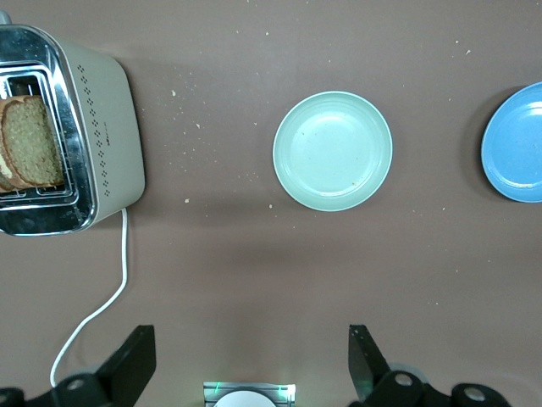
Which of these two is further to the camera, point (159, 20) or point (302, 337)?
point (302, 337)

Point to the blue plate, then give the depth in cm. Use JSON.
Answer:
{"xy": [517, 144], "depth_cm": 54.9}

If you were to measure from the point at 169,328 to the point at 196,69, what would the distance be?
1.626ft

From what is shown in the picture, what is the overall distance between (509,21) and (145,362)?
666 millimetres

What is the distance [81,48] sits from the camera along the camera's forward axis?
1.400 feet

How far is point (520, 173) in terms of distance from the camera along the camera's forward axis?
560 mm

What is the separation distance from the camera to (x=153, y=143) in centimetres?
56.8

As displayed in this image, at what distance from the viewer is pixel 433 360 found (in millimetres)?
670

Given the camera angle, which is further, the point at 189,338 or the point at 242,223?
the point at 189,338

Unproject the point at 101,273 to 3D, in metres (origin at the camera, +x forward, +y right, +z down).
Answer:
(0.633, -0.335, 0.128)

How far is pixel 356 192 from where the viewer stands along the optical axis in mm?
572

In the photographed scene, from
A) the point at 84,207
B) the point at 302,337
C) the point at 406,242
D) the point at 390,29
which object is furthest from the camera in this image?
the point at 302,337

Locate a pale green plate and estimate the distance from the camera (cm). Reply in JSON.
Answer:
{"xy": [332, 151], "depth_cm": 56.1}

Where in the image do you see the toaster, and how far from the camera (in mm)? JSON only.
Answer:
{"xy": [107, 136], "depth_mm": 446}

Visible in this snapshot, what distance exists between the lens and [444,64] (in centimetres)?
52.7

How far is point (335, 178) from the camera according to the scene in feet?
1.88

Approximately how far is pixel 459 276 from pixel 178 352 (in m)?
0.58

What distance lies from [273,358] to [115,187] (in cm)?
45.7

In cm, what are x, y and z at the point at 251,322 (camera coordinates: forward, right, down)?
(65.5, -4.4, 23.0)

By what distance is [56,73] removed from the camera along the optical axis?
1.226 feet
